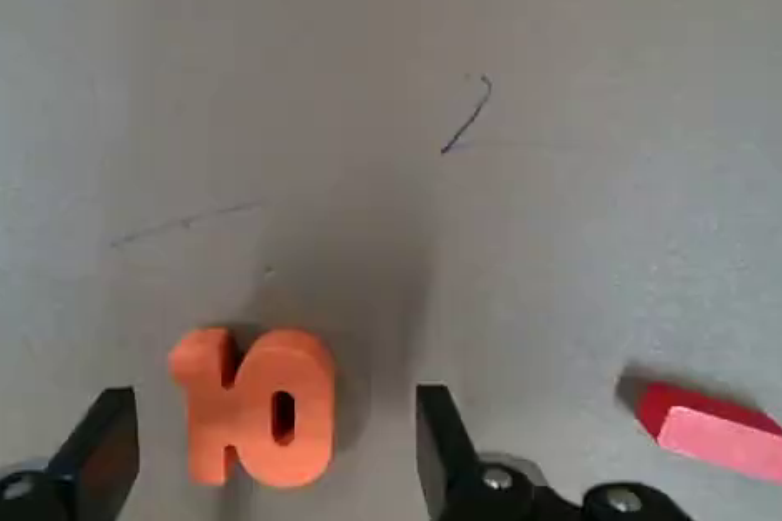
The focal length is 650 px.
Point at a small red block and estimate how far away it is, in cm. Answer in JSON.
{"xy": [722, 433], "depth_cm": 14.8}
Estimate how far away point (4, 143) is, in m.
0.163
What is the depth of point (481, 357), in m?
0.161
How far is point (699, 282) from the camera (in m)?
0.154
